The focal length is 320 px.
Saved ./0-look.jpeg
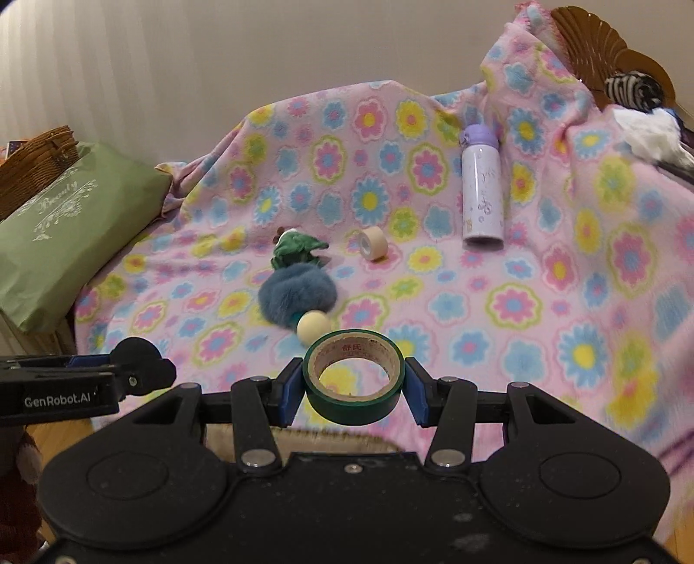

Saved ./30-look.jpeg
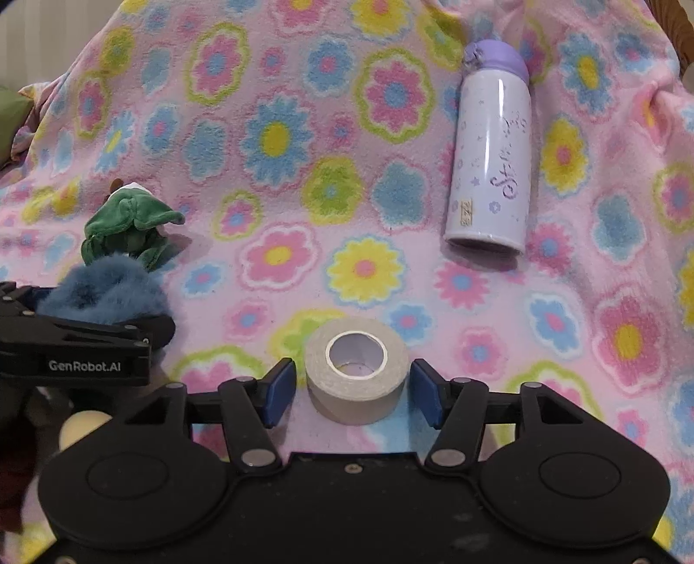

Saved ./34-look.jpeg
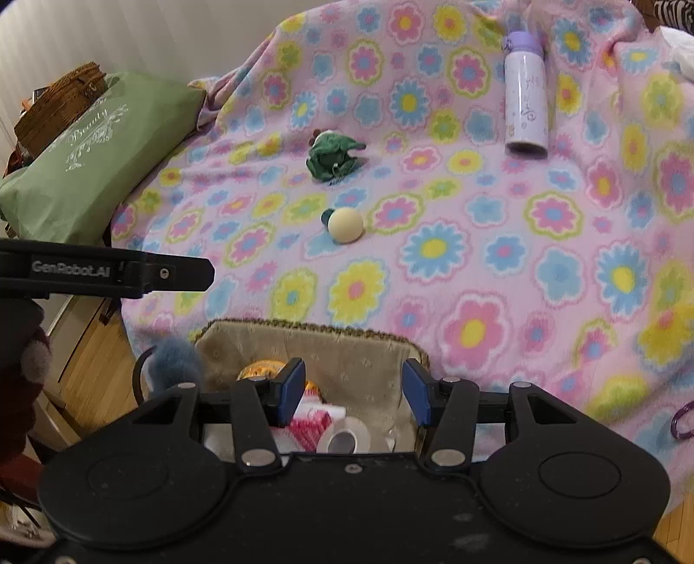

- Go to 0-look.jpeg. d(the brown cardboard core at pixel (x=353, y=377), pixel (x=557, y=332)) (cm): 21
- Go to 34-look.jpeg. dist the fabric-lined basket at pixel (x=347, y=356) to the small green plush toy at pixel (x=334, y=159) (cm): 30
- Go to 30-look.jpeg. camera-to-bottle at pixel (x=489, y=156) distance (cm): 21
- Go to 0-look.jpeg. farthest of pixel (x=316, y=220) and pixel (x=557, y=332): pixel (x=316, y=220)
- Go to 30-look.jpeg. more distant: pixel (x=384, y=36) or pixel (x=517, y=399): pixel (x=384, y=36)
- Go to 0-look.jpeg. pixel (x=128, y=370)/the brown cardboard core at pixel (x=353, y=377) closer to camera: pixel (x=128, y=370)
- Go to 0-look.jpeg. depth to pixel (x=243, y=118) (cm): 56
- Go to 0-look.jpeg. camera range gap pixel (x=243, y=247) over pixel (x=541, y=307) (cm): 24
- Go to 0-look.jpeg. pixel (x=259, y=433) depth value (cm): 6
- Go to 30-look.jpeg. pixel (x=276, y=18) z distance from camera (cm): 20
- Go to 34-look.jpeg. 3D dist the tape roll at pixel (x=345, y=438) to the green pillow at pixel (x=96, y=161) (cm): 62
